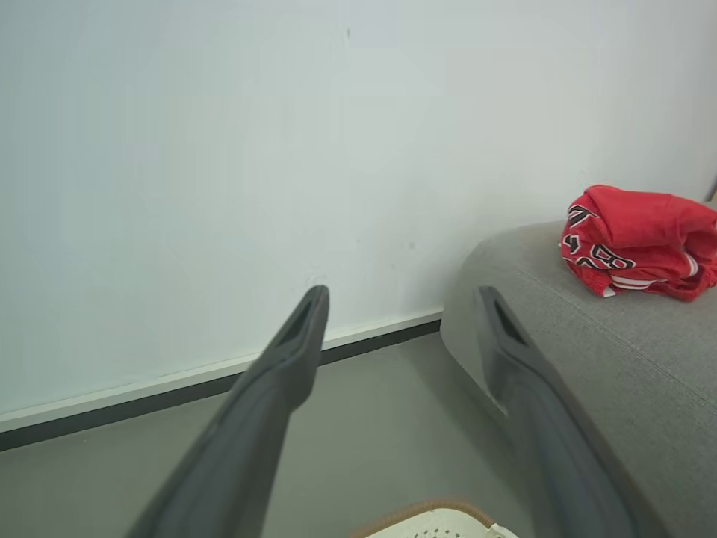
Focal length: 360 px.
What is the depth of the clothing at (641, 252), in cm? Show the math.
Real span ≈ 12.2 cm
Endpoints: (636, 290), (650, 192)
Span in pixels = √((650 − 636)² + (290 − 192)²) = 99 px
Depth = focal length × real span / span in pixels = 360 × 12.2 / 99 = 44.4 cm
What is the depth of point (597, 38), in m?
0.67
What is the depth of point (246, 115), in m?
0.46
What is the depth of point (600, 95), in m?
0.74
